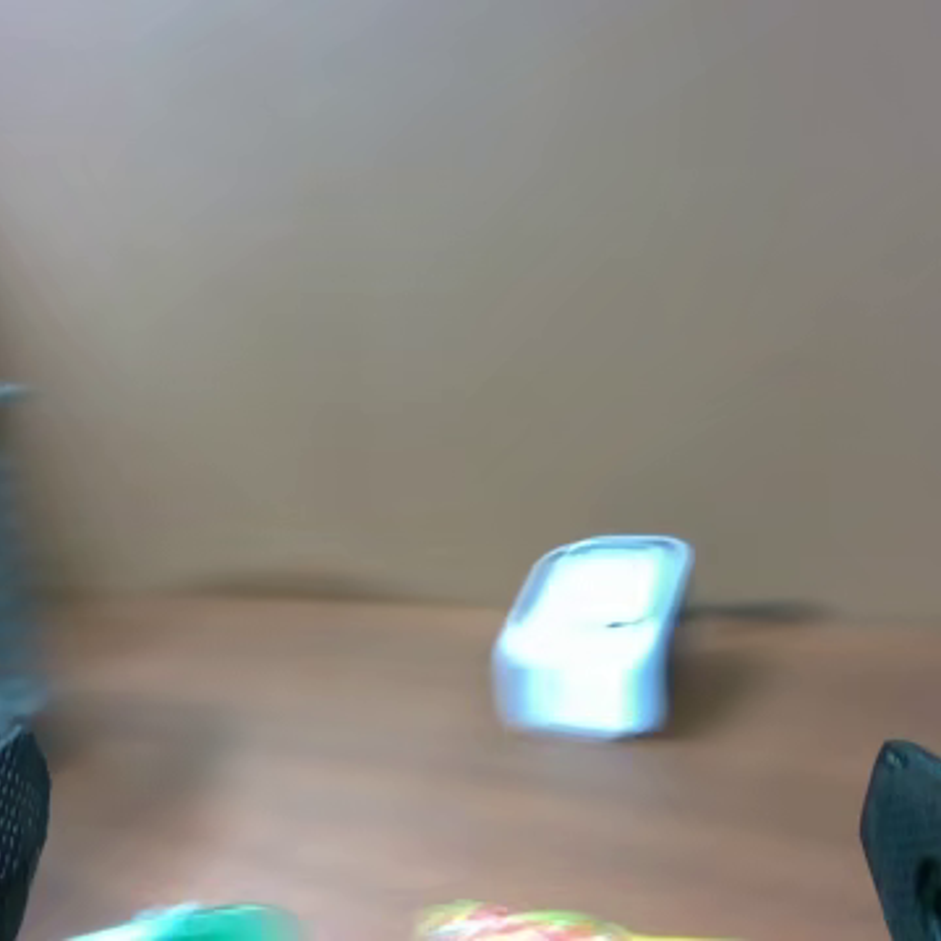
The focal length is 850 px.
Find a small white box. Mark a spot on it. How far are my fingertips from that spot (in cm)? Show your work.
Where the fingertips would meet: pixel (455, 778), depth ≈ 9.5 cm
Small white box: pixel (597, 612), depth ≈ 55.0 cm
Forward = object depth − fingertip depth = 55.0 − 9.5 = 45.5 cm
Right of the fingertips ≈ 9.1 cm
Down from the fingertips ≈ 6.0 cm
Straight-line distance = √(forward² + right² + down²) = √(45.5² + 9.1² + 6.0²) = 46.8 cm
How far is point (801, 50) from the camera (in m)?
0.527
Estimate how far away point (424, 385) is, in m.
0.734
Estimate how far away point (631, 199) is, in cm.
60.4
